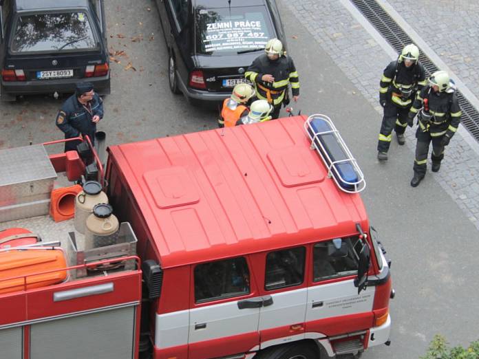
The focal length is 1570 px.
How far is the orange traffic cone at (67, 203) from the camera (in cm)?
1412.1
